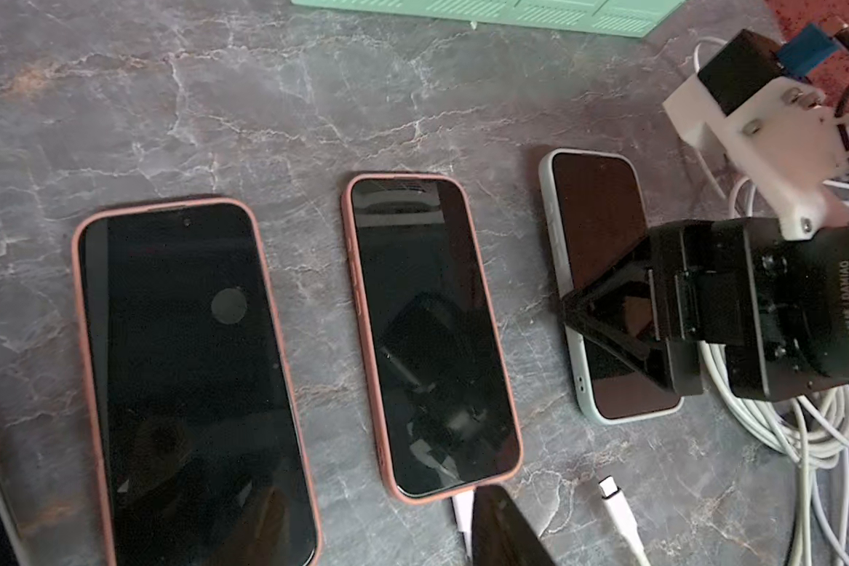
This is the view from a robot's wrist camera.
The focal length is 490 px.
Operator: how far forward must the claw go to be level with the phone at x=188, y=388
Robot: 8.6 centimeters
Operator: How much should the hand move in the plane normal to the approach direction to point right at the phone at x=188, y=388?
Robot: Left: 7.6 centimeters / down: 5.3 centimeters
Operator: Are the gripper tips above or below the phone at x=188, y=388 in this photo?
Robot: Below
